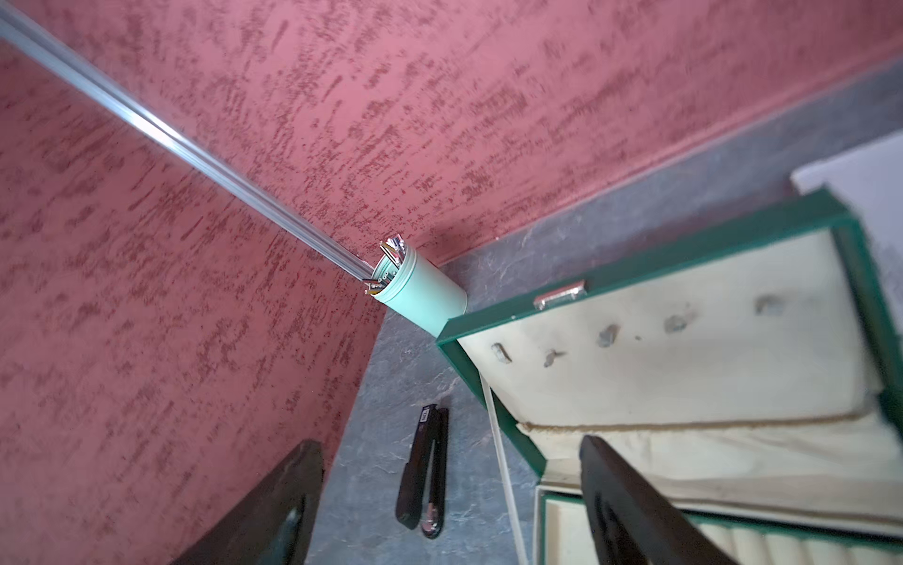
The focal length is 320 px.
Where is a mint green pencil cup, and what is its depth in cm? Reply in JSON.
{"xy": [425, 298], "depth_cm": 55.2}
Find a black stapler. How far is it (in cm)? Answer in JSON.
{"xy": [422, 470], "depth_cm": 42.3}
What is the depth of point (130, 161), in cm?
59.7
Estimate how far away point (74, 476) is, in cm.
46.3
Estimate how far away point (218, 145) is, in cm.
65.2
